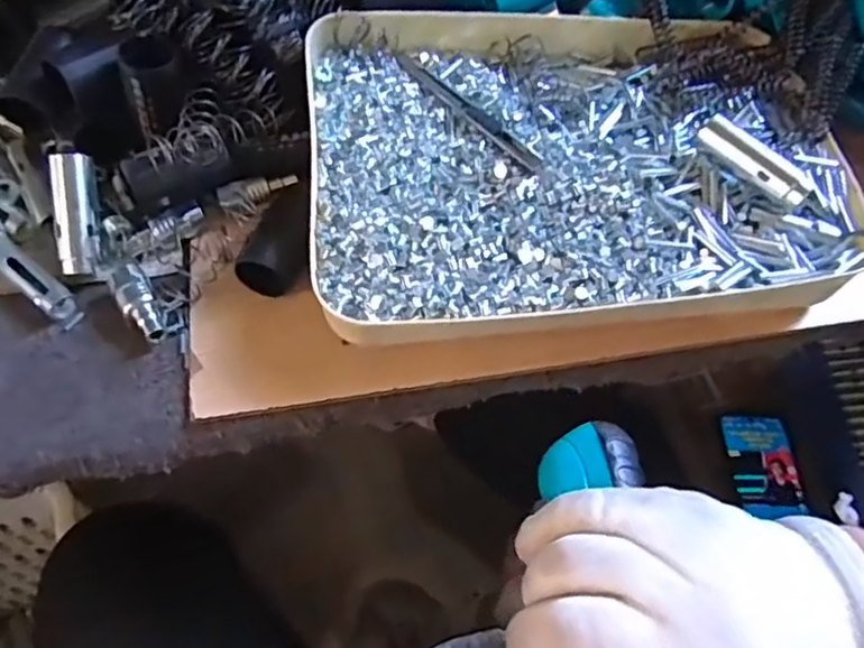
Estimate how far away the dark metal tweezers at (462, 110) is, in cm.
42.0
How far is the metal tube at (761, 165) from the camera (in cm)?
39.4
